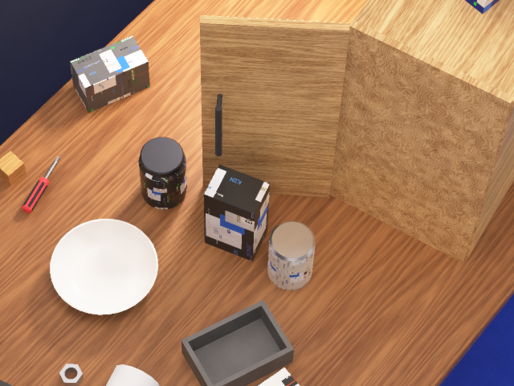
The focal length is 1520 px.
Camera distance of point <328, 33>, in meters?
2.19
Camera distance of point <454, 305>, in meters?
2.50
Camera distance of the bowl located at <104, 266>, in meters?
2.52
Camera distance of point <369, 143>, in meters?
2.41
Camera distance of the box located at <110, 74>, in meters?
2.62
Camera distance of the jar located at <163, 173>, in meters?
2.48
